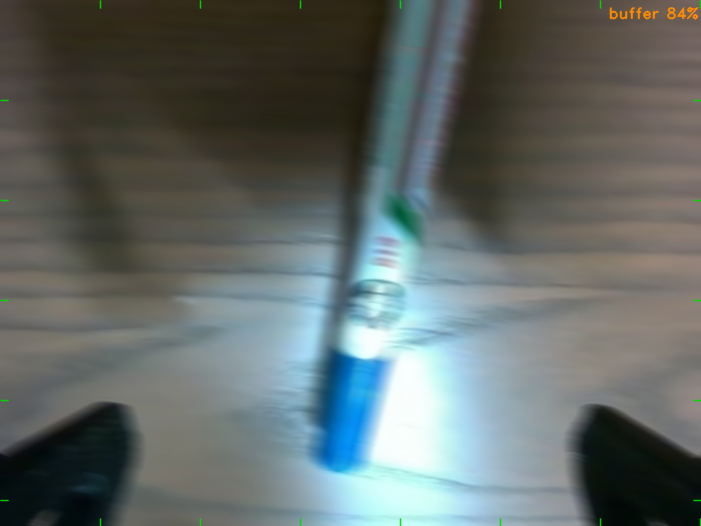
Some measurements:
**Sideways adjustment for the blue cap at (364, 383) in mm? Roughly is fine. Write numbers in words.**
five millimetres to the right

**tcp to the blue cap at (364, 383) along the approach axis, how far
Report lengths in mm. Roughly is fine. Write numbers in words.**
twenty-four millimetres

